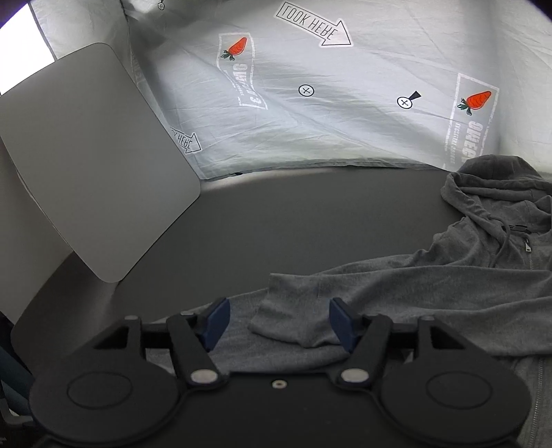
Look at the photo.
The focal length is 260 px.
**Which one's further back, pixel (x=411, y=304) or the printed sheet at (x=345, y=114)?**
The printed sheet at (x=345, y=114)

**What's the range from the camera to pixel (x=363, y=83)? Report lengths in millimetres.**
About 397 millimetres

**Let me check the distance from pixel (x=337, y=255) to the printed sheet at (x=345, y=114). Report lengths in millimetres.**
About 287 millimetres

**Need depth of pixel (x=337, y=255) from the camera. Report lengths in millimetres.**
About 375 millimetres

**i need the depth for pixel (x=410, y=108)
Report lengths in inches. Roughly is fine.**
About 15 inches

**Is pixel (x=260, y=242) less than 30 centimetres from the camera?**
No

